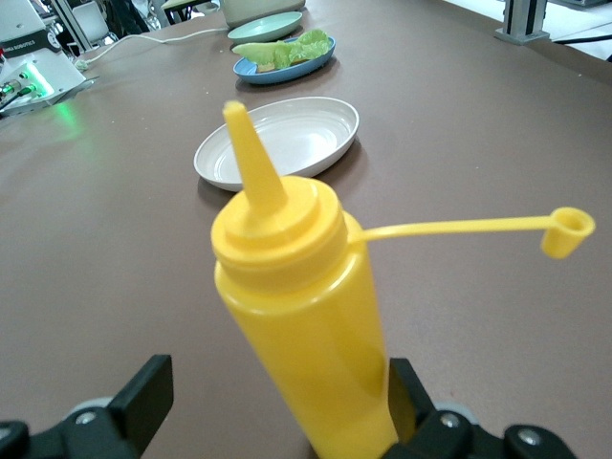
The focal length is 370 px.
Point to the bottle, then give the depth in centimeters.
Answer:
(302,316), 9.6 centimeters

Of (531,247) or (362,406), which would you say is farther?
(531,247)

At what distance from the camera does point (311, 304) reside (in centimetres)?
9.4

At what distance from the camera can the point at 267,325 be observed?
3.91 inches

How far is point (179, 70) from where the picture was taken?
899 millimetres

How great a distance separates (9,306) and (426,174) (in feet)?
1.376

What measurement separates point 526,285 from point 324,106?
336mm

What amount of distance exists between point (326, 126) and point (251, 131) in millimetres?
395

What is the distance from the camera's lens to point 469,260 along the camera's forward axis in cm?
26.6

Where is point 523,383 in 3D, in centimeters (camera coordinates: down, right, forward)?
(8.2, 11.5, 19.6)

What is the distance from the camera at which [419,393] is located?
0.119 metres

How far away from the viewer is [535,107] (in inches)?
15.78

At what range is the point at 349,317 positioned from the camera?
0.342ft

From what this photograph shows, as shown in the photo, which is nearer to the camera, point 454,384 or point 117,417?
point 117,417

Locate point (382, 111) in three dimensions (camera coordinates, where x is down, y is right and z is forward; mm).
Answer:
(-156, 96, 479)

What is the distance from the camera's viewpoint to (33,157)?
667 millimetres

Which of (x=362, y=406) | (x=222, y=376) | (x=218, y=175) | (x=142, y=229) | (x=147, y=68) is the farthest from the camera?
(x=147, y=68)

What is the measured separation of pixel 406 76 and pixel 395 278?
0.394 meters
